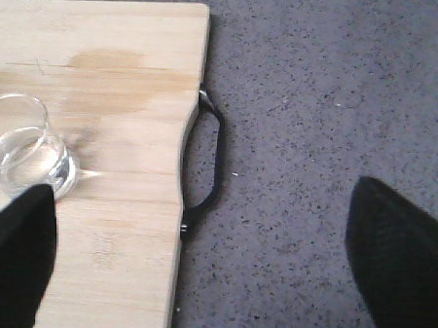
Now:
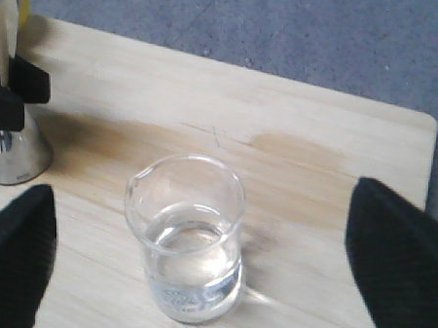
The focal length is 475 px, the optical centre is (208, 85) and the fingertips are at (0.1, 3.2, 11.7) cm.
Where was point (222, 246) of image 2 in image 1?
[52, 148]
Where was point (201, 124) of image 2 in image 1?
[25, 59]
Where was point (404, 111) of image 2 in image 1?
[185, 5]
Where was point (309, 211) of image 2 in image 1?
[120, 103]
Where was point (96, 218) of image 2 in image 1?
out of view
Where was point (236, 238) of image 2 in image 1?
[58, 139]
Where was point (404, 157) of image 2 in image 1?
[186, 42]
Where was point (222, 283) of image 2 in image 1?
[57, 171]
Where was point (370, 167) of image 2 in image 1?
[162, 58]
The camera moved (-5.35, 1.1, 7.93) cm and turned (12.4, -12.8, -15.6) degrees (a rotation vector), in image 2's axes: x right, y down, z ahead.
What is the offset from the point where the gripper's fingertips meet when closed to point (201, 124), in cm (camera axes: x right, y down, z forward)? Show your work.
In image 1: (25, 59)
Lens distortion: small
Without the rotation = (25, 59) rotated by (-12.4, 12.8, 15.6) degrees = (137, 128)
Shift in x = 137 - 201 = -64 px
Pixels from centre = 137 - 208 = -71 px
Depth = (focal length * move right - pixels from centre * move ahead) / shift = (475 * (-5.35) - (-71) * 7.93) / (-64) = (-2541.25 - (-563.03)) / (-64) = -1978.22 / (-64) = 30.9 cm
Right of the camera = (x - centre x) * depth / focal length = (201 - 208) * 30.9 / 475 = -0.5 cm
Down from the camera = (y - centre y) * depth / focal length = (124 - 85) * 30.9 / 475 = 2.5 cm
Offset = (right, down, depth) - fingertips = (-0.5, 2.5, 30.9) - (0.1, 3.2, 11.7) = (-0.6, -0.7, 19.2) cm
Would closing now pinch that exact spot? no
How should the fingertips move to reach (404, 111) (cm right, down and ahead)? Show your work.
In image 1: (185, 5)
Lens distortion: small
Without the rotation = (185, 5) rotated by (-12.4, 12.8, 15.6) degrees = (299, 119)
Shift in x = 299 - 404 = -105 px
Pixels from centre = 299 - 208 = 91 px
Depth = (focal length * move right - pixels from centre * move ahead) / shift = (475 * (-5.35) - 91 * 7.93) / (-105) = (-2541.25 - 721.63) / (-105) = -3262.88 / (-105) = 31.1 cm
Right of the camera = (x - centre x) * depth / focal length = (404 - 208) * 31.1 / 475 = 12.8 cm
Down from the camera = (y - centre y) * depth / focal length = (111 - 85) * 31.1 / 475 = 1.7 cm
Offset = (right, down, depth) - fingertips = (12.8, 1.7, 31.1) - (0.1, 3.2, 11.7) = (12.7, -1.5, 19.4) cm
Would closing now pinch that exact spot? no
